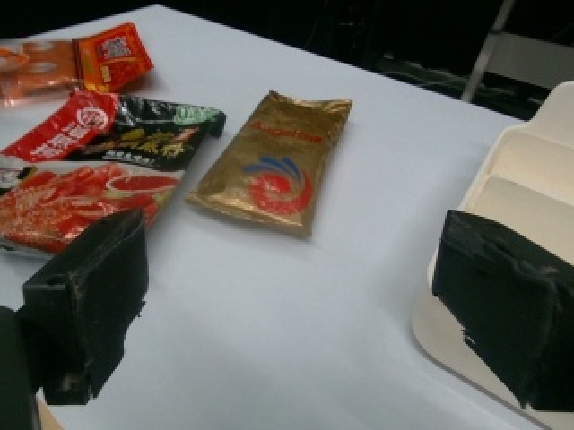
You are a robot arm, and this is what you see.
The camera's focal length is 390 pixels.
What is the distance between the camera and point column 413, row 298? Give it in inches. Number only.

10.2

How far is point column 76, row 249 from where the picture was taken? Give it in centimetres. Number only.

6.9

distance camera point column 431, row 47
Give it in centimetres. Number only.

213.2

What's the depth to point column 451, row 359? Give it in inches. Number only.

8.3

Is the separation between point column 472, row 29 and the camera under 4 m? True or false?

True.

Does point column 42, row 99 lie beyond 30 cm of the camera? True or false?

True.

